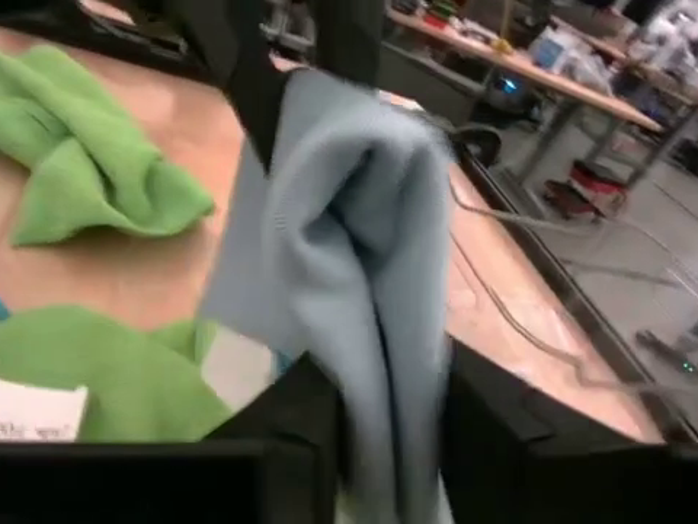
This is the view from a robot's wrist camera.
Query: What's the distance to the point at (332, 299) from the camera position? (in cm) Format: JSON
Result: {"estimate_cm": 8.5}
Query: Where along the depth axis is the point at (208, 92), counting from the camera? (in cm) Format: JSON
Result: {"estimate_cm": 54.7}
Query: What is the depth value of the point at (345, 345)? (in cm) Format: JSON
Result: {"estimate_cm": 8.3}
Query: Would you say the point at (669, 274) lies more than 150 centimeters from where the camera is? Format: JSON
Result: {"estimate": true}
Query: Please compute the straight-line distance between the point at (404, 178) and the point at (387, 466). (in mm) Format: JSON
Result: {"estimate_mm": 51}
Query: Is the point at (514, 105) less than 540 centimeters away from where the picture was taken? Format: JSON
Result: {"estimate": true}
